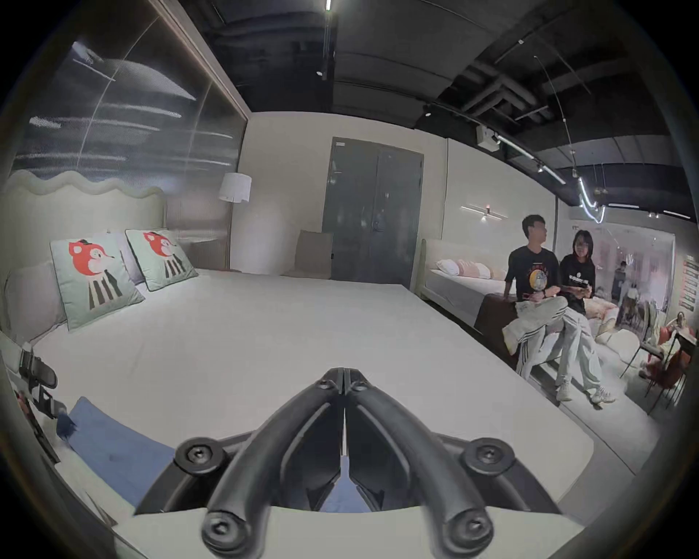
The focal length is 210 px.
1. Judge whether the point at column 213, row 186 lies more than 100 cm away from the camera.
Yes
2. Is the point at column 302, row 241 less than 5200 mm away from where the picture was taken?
Yes
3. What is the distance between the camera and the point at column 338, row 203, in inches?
Approx. 111 in
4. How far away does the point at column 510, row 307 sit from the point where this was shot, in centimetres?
Approx. 132 cm
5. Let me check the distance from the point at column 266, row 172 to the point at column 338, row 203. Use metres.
Approx. 1.18 m
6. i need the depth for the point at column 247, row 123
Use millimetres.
Approx. 2356 mm
